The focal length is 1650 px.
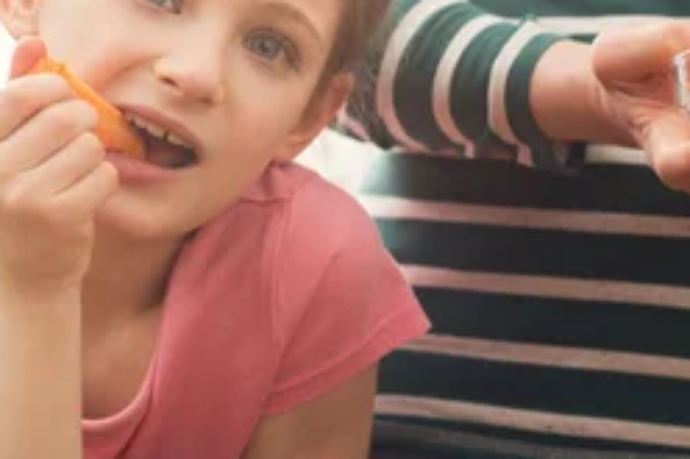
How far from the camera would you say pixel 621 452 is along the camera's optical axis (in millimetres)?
1119

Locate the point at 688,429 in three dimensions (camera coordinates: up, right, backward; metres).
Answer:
(-0.13, 0.22, -1.11)

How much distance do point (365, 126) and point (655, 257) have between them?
21 centimetres

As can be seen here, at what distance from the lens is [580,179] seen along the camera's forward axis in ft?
3.71

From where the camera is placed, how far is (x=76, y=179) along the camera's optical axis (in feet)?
2.48

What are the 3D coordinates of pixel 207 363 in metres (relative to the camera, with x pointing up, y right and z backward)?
(-0.08, -0.08, -1.01)

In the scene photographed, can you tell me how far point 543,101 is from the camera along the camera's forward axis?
999mm

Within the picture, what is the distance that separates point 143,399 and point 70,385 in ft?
0.60

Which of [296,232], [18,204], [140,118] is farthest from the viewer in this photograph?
[296,232]

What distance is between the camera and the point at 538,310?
1.13 metres

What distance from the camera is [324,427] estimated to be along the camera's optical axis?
1058 millimetres

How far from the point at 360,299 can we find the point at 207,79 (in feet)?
0.72

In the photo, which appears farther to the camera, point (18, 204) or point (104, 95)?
point (104, 95)

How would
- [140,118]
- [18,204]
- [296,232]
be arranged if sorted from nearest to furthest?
[18,204], [140,118], [296,232]

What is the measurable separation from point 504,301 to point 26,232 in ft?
1.49

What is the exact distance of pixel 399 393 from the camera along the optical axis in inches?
46.1

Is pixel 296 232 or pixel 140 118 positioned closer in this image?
pixel 140 118

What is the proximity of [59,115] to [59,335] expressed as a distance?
12cm

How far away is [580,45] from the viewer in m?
1.01

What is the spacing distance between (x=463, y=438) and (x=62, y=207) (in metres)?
0.47

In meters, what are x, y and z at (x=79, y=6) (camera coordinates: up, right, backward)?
(0.13, -0.15, -0.95)

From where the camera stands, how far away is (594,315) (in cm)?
112
